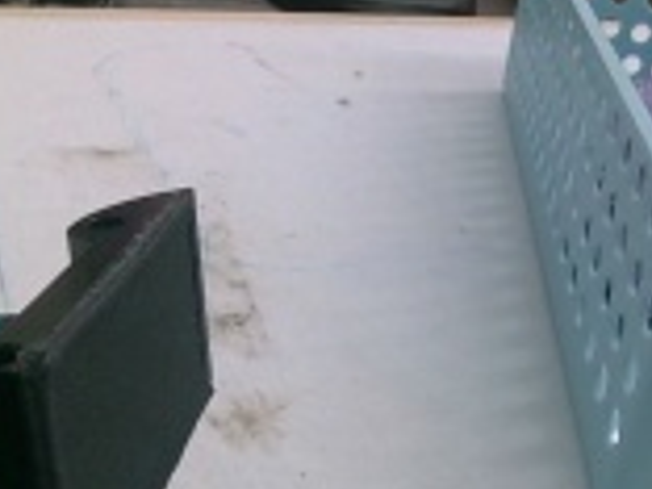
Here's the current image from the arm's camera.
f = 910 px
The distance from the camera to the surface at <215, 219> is 11.6 inches.
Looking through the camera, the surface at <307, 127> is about 14.2 inches away.
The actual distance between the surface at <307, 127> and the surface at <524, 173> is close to 3.4 inches.
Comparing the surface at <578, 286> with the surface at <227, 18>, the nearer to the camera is the surface at <578, 286>.
